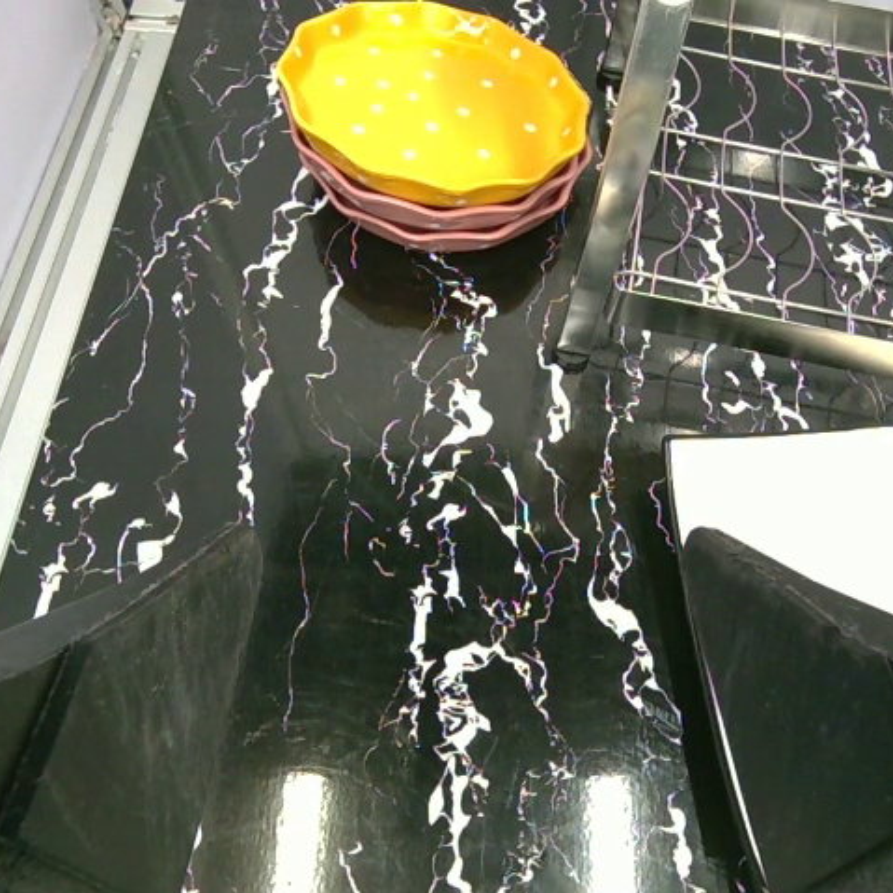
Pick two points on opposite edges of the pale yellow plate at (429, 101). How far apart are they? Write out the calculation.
True size ≈ 19.2 cm
Edge pixels: (278, 64), (581, 143)
Size in pixels = √((581 − 278)² + (143 − 64)²) = 313 px
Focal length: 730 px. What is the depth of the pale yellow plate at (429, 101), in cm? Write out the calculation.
Depth = focal length × true size ÷ size in pixels = 730 × 19.2 ÷ 313 = 44.8 cm
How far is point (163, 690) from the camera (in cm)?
10.1
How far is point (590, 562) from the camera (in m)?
0.391
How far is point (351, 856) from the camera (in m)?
0.326
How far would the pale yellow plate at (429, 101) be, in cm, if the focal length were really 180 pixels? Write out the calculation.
Depth = focal length × true size ÷ size in pixels = 180 × 19.2 ÷ 313 = 11.0 cm
